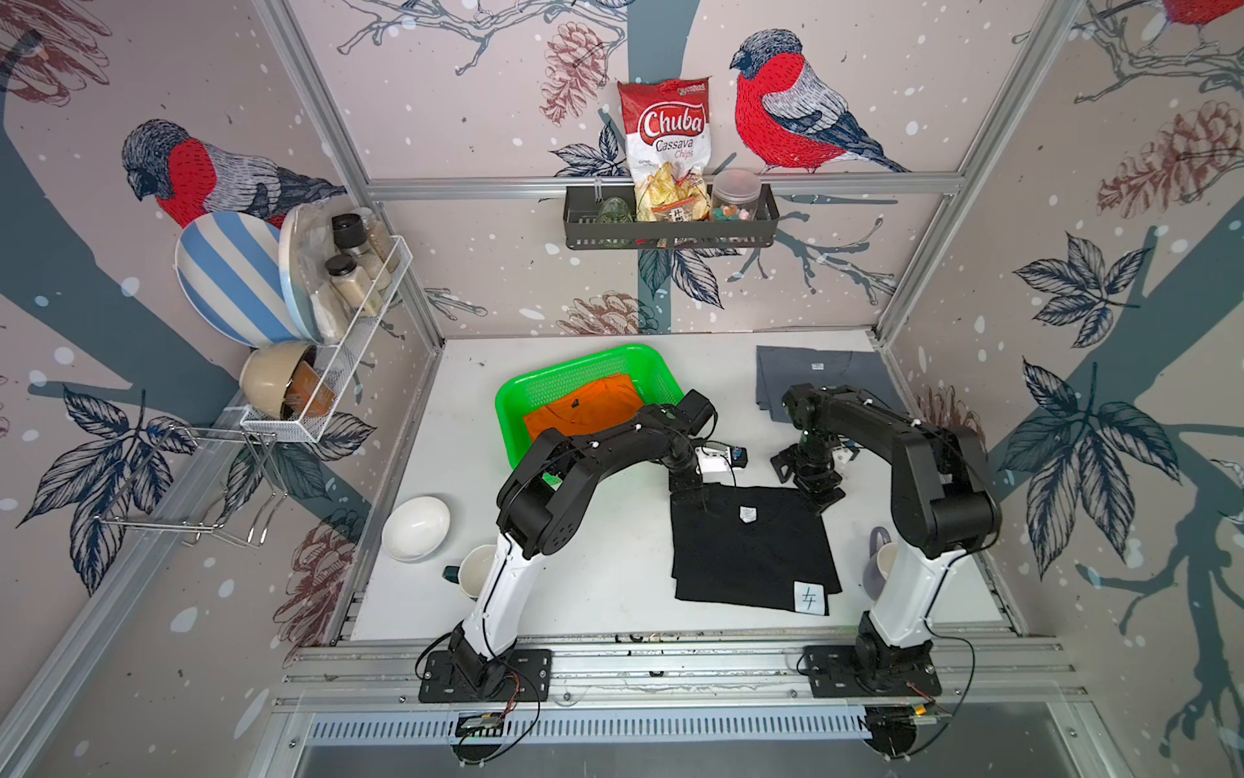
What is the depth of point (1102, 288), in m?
0.689
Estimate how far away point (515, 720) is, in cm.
71.4
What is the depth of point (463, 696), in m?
0.726
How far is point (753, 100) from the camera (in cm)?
86.7
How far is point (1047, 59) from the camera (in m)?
0.770
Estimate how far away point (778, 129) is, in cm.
90.9
